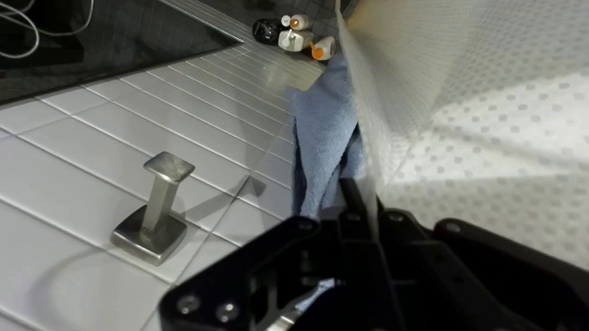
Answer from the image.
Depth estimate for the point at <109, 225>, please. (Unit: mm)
316 mm
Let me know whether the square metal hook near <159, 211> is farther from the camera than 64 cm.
no
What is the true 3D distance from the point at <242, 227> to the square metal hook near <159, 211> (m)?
0.115 m
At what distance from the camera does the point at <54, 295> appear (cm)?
24.7 cm
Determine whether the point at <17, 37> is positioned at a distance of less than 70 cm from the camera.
no
